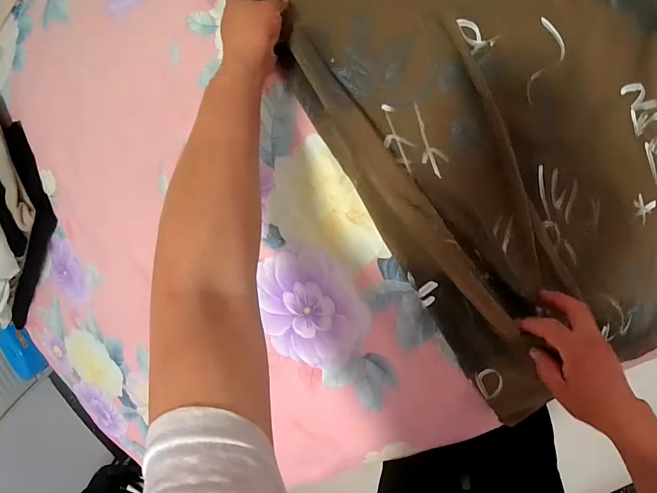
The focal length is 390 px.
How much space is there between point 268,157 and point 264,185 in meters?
0.032

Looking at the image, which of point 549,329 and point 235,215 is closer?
point 235,215

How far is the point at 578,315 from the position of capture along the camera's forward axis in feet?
0.986

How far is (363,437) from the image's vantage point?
53.0cm

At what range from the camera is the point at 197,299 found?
0.232 m

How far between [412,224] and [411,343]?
0.159 m

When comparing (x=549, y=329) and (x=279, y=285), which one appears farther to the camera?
(x=279, y=285)

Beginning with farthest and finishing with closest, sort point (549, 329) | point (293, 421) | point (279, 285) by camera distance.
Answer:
point (293, 421), point (279, 285), point (549, 329)

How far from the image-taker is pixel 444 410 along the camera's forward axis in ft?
1.536

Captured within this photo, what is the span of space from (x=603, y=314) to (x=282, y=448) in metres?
0.520

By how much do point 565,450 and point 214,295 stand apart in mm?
1714

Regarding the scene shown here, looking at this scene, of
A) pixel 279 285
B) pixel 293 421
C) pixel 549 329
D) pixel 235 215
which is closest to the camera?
pixel 235 215

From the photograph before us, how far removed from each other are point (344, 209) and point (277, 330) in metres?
0.180

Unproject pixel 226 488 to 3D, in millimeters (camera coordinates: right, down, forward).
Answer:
(-58, 115, 162)

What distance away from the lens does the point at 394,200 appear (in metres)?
0.367

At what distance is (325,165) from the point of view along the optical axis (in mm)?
413

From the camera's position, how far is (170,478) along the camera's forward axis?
0.162 meters

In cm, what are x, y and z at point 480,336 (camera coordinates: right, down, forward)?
(17.5, 10.4, 42.1)

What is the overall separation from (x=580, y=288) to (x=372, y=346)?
0.259 metres

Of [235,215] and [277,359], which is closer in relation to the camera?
[235,215]

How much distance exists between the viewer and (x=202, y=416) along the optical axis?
18.6 centimetres

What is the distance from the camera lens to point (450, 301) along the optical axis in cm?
41.7

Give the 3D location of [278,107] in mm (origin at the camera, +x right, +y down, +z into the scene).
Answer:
(-60, -151, 408)
